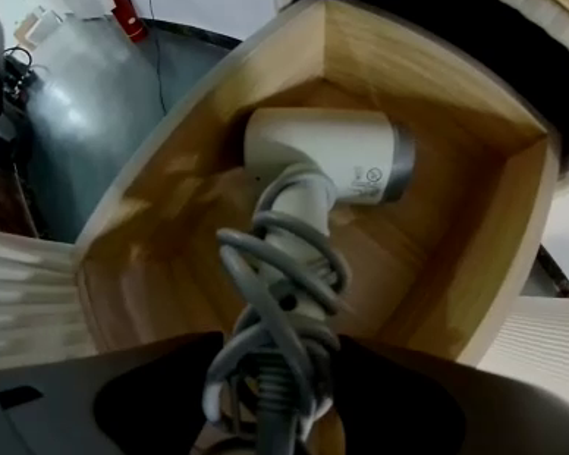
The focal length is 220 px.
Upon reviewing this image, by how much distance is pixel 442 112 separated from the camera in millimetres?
162

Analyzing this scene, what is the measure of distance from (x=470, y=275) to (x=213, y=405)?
160 mm

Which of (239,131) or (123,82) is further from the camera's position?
(123,82)

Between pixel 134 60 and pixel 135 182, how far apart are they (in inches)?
67.77

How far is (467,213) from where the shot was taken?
17.1 cm

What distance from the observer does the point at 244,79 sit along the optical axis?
0.14m

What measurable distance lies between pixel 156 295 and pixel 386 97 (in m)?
0.28

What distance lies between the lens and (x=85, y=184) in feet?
3.17

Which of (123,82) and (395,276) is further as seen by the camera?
(123,82)

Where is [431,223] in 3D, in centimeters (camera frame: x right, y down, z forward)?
(13.9, -0.4, 18.8)

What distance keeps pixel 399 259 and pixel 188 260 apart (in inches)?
7.99

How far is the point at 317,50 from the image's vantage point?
0.577ft

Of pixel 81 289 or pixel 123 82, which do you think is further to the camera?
pixel 123 82

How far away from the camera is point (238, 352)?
2.74 inches

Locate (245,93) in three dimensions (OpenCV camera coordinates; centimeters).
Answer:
(-2.9, -10.0, 15.0)

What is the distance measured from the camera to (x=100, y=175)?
96.8 centimetres

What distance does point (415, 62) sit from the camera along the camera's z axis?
0.14 meters
